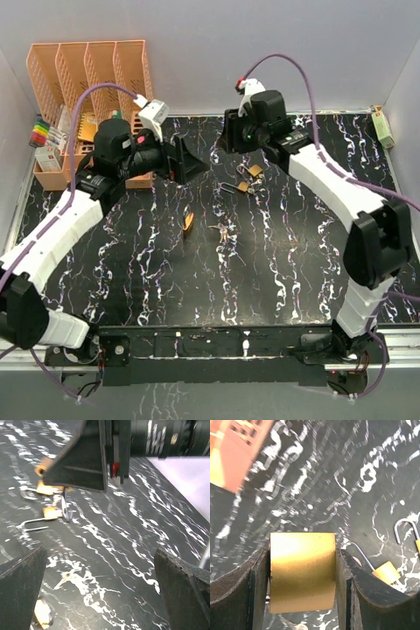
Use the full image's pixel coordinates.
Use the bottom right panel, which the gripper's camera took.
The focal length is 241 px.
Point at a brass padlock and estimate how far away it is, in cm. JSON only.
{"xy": [302, 570], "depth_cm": 14.0}
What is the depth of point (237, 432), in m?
0.355
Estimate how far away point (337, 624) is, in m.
0.341
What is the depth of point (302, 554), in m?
0.141
